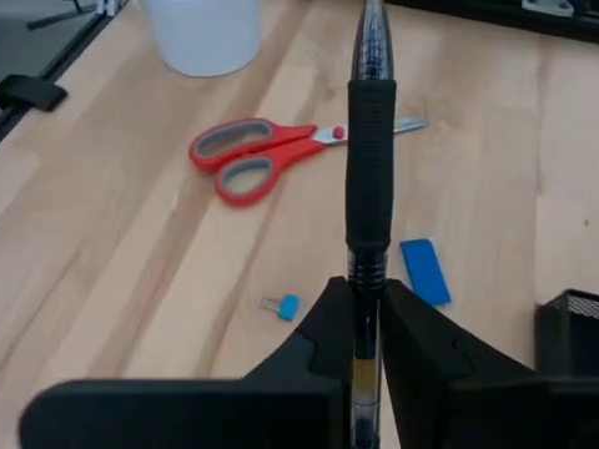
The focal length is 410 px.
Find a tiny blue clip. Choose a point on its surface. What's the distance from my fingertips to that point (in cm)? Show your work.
Where the fingertips would meet: at (362, 295), depth ≈ 10.9 cm
Tiny blue clip: at (285, 306), depth ≈ 25.6 cm
Forward = object depth - fingertip depth = 25.6 - 10.9 = 14.7 cm
Right of the fingertips ≈ -3.5 cm
Down from the fingertips ≈ 3.2 cm
Straight-line distance = √(forward² + right² + down²) = √(14.7² + (-3.5)² + 3.2²) = 15.4 cm
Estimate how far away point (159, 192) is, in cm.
30.0
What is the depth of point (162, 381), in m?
0.035
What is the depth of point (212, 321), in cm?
25.4
